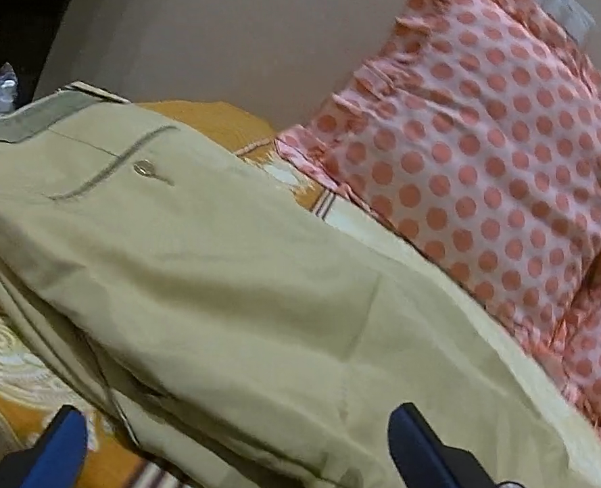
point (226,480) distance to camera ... 11.8 centimeters
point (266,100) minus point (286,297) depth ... 47.1 centimeters
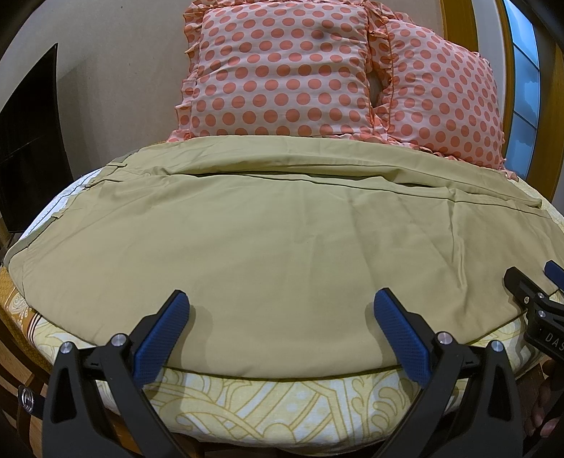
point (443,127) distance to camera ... 37.0 centimeters
